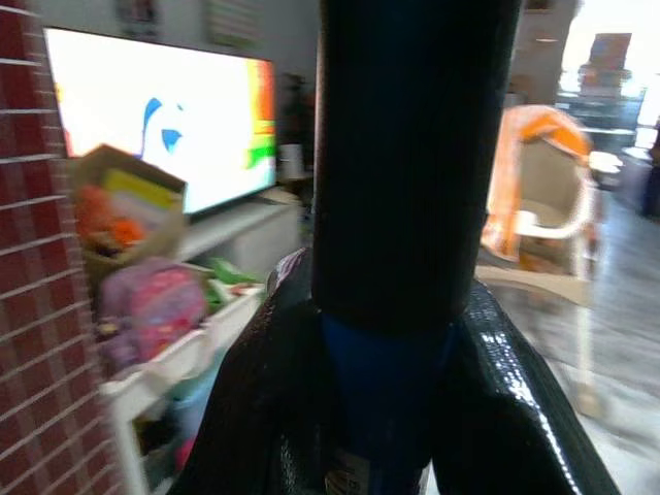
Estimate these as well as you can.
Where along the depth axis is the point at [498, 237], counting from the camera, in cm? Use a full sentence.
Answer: The point at [498, 237] sits 135.6 centimetres from the camera.
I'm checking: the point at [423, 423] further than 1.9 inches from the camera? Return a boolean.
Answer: True
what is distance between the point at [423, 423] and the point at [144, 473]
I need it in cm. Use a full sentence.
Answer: A straight line from the point at [423, 423] to the point at [144, 473] would be 112.0 centimetres long.
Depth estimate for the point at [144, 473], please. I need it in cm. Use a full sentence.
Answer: The point at [144, 473] appears at a camera distance of 95.9 centimetres.
